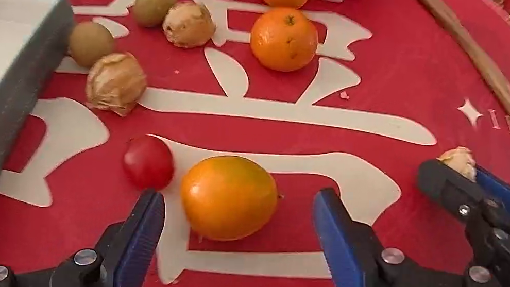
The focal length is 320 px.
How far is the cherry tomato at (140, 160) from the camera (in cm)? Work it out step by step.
Real size ≈ 2.2 cm
Endpoints: (122, 159), (174, 164)
Apparent size = sqrt((174 - 122)^2 + (164 - 159)^2) = 52 px
Distance = focal length * real size / apparent size = 320 * 2.2 / 52 = 13.5 cm
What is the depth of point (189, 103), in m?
0.163
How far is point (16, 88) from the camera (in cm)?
12.3
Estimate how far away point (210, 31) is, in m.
0.179
